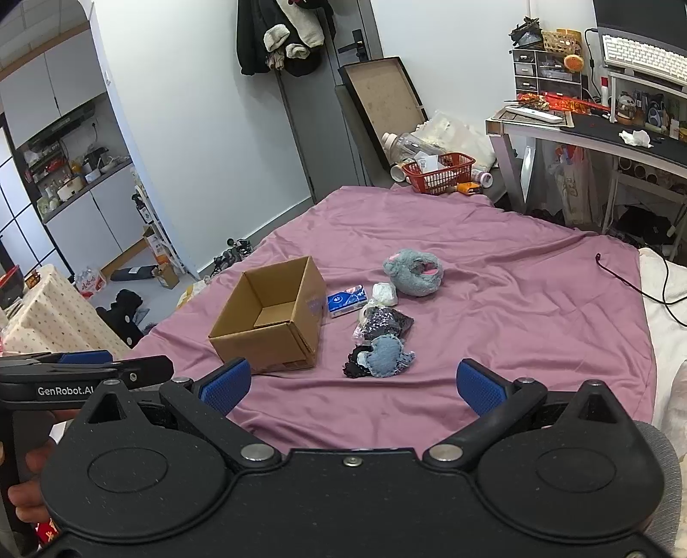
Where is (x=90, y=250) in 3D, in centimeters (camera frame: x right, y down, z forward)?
(-207.5, -26.4, 189.5)

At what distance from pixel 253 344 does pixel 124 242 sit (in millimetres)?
2426

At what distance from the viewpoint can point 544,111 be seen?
0.608 meters

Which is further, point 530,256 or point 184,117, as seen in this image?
point 184,117

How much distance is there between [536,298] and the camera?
18.25 inches

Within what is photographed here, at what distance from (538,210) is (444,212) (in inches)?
19.48

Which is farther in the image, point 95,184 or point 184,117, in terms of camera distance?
point 95,184

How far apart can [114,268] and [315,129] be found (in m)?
1.898

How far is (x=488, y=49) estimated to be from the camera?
0.800m

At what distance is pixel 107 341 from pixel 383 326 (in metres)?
0.817

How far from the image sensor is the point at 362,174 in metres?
1.604

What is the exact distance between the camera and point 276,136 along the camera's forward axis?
5.469ft

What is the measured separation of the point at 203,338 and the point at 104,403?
59.4 cm

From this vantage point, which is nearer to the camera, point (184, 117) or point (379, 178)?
point (379, 178)

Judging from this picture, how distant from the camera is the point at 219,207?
5.155 ft

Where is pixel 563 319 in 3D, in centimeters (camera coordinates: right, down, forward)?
(32.0, 5.5, 41.2)

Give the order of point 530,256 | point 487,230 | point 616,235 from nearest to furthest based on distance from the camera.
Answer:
point 530,256
point 487,230
point 616,235

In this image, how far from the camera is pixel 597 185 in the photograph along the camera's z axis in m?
0.742

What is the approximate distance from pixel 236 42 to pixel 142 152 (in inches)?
29.33

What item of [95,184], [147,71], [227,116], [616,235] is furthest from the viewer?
[95,184]

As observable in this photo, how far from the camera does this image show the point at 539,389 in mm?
79

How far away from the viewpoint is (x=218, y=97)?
1.329m

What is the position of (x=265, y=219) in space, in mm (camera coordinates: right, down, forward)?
(-509, -377, 1807)
